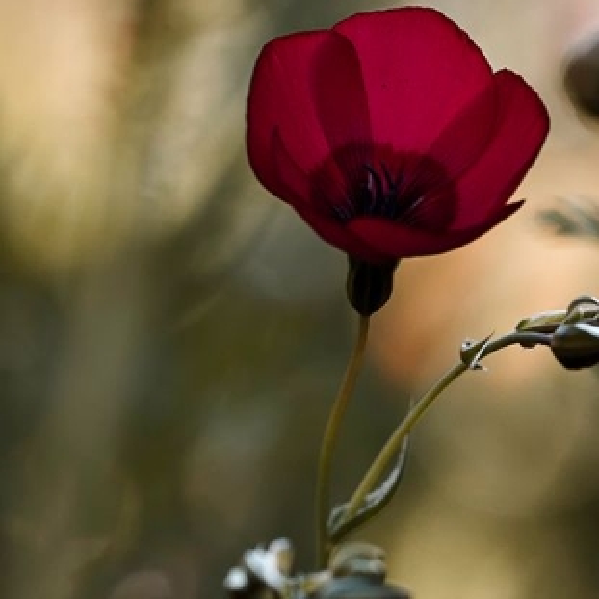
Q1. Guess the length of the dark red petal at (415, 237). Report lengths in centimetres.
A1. 1.8cm

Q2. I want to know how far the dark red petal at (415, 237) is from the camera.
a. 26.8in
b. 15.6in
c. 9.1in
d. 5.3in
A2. c

